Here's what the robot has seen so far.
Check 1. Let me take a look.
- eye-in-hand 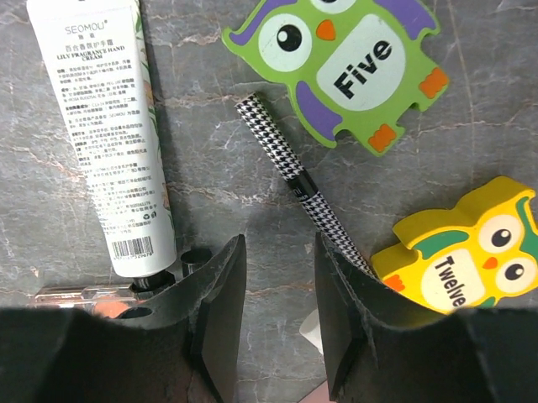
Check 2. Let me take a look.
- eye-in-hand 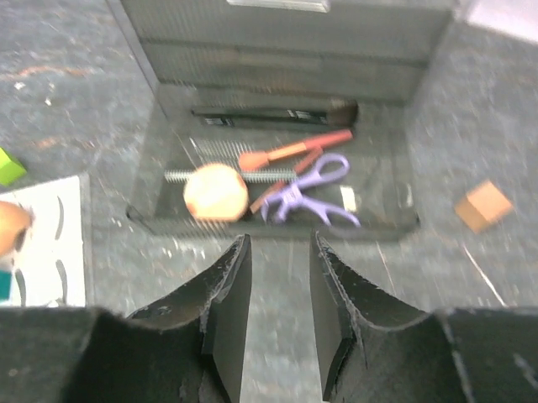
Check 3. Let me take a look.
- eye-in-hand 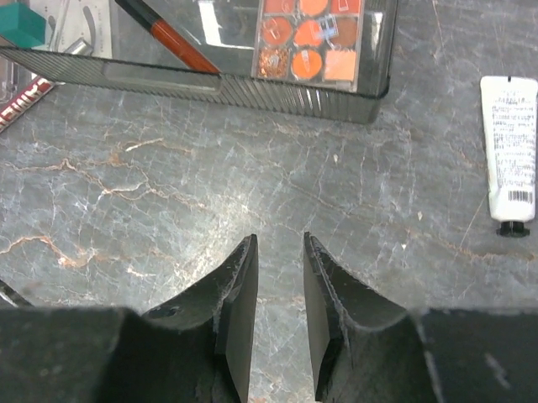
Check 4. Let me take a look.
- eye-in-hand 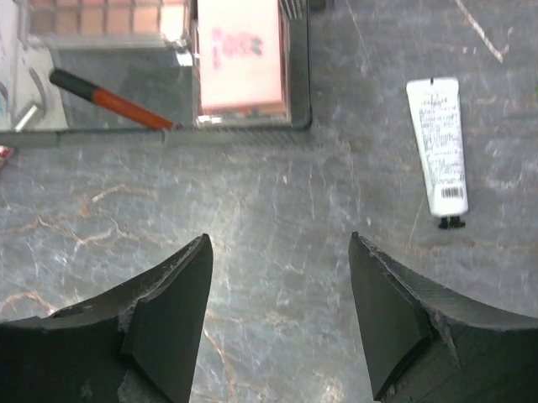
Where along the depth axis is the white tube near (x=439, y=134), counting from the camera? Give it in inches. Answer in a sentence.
The camera is 10.1 inches from the white tube near (x=439, y=134).
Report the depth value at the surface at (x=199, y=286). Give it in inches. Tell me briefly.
5.0 inches or so.
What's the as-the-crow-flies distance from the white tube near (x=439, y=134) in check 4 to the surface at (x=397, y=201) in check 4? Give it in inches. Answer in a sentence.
It's about 2.2 inches.
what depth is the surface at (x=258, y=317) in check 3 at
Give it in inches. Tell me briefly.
Somewhere near 10.4 inches.
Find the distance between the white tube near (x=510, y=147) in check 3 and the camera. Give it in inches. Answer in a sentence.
The camera is 9.1 inches from the white tube near (x=510, y=147) in check 3.
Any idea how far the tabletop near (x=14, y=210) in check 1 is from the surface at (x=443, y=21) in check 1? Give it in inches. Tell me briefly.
About 7.4 inches apart.
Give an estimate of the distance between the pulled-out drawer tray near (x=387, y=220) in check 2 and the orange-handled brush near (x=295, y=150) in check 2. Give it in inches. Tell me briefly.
4.4 inches or so.
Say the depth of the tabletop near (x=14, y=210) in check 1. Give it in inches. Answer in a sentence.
That's 6.1 inches.
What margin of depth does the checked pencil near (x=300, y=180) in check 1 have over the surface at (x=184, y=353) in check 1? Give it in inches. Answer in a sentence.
The checked pencil near (x=300, y=180) in check 1 is farther by 3.4 inches.
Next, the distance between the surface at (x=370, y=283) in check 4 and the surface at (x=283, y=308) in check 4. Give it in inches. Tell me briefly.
Estimated: 7.1 inches.
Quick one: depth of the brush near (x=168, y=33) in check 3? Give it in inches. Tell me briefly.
9.3 inches.
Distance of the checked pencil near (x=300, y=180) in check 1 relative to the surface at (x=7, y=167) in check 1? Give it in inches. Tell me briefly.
Looks like 4.6 inches.
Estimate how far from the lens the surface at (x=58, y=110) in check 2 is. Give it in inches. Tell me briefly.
Roughly 16.4 inches from the viewpoint.
